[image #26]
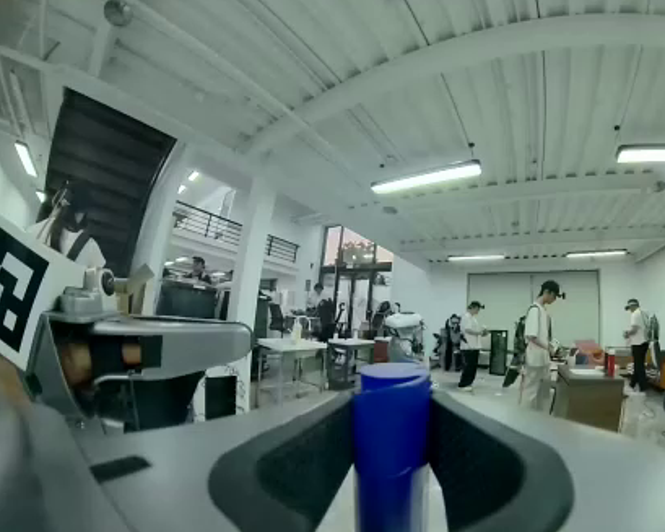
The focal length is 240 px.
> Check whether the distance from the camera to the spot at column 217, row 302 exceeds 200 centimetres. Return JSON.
{"answer": true}
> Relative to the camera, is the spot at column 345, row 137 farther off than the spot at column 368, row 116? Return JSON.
{"answer": true}
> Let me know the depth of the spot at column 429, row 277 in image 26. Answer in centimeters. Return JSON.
{"answer_cm": 610}
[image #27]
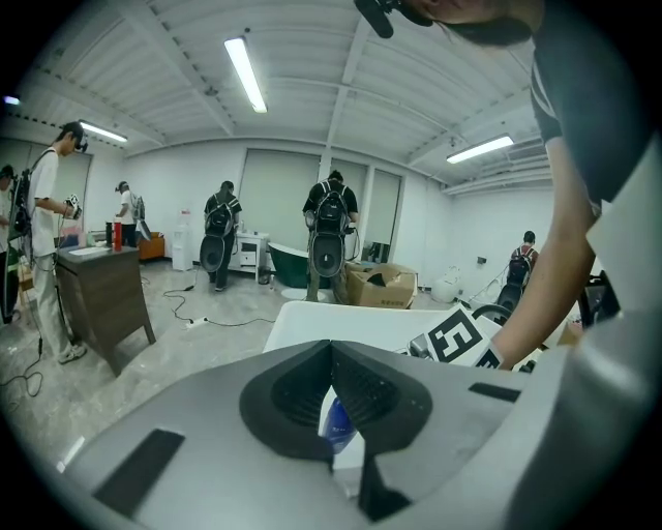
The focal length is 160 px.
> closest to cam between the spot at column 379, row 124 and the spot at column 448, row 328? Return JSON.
{"answer": "spot at column 448, row 328"}
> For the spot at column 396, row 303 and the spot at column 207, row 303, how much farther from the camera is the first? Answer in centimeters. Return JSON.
{"answer_cm": 45}
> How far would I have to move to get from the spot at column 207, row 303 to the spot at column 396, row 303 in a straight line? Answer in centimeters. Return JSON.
{"answer_cm": 257}
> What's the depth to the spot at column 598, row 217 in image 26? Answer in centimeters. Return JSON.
{"answer_cm": 255}
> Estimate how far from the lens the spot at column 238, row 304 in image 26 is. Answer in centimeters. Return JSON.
{"answer_cm": 269}
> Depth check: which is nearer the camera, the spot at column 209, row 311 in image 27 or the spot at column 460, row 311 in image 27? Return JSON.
{"answer": "spot at column 460, row 311 in image 27"}
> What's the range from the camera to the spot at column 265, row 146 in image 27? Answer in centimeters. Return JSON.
{"answer_cm": 276}
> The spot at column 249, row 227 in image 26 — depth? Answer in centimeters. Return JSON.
{"answer_cm": 287}
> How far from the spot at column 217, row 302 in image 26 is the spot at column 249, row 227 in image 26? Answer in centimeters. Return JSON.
{"answer_cm": 98}
